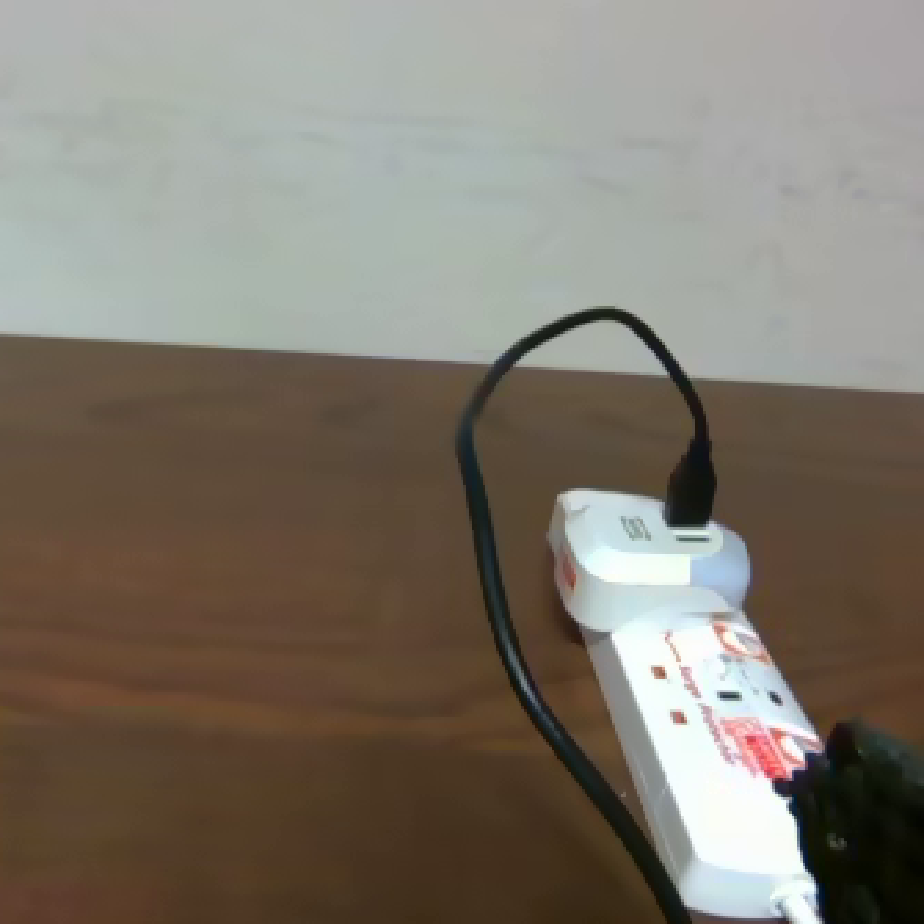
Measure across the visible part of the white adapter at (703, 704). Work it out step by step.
True size ~ 16.0 cm
Edges: (625, 494), (783, 915)
Apparent size = sqrt((783 - 625)**2 + (915 - 494)**2) = 450 px
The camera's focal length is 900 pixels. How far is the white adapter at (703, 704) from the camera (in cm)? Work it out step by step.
Distance from the camera = focal length * true size / apparent size = 900 * 16.0 / 450 = 32.0 cm
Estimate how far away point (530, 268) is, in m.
0.596
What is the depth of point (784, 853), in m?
0.269
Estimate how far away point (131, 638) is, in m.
0.366
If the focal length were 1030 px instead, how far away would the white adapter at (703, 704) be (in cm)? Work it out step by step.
Distance from the camera = focal length * true size / apparent size = 1030 * 16.0 / 450 = 36.6 cm
